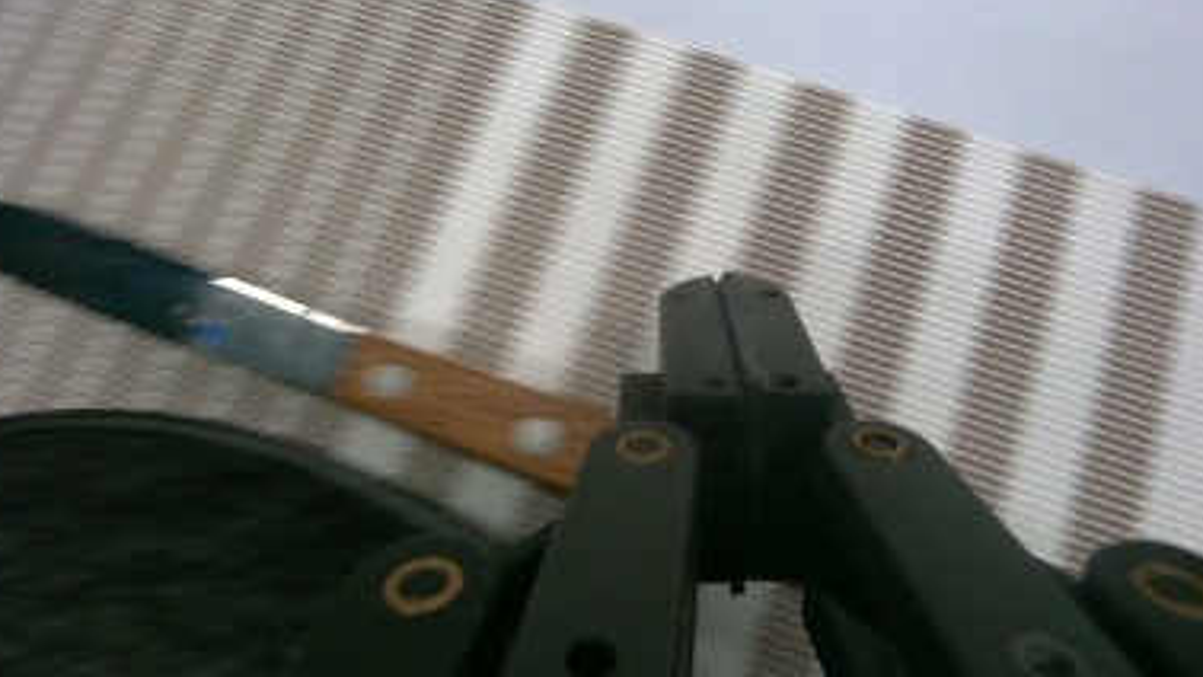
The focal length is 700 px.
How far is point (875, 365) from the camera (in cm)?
12.5
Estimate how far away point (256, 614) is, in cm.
10.3
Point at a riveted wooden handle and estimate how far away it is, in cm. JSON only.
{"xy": [521, 429], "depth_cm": 11.3}
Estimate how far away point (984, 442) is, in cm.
12.2
